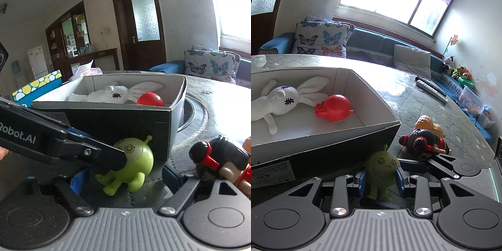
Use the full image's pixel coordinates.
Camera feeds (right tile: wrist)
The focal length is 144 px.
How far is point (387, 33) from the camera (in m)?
1.862
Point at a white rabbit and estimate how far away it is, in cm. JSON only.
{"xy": [276, 100], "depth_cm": 17.9}
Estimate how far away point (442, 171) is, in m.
0.176
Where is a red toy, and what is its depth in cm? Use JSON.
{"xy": [336, 110], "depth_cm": 22.0}
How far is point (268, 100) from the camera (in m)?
0.174
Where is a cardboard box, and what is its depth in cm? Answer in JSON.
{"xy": [380, 126], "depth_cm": 17.6}
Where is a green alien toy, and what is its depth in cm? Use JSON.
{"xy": [383, 170], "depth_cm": 16.1}
